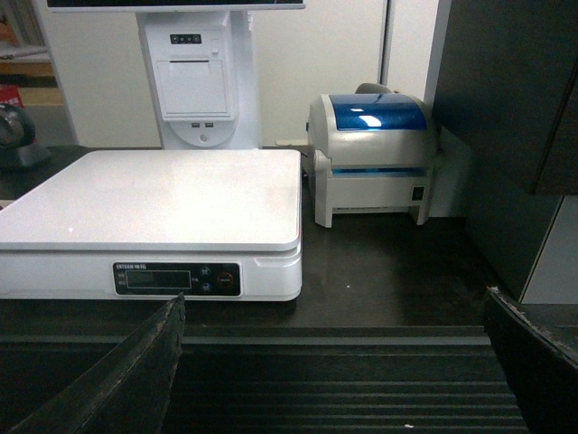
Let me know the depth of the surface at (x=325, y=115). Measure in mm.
513
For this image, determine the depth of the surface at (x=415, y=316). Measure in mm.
399
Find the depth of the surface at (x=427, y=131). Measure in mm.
496
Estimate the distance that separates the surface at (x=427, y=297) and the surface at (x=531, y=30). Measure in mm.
277
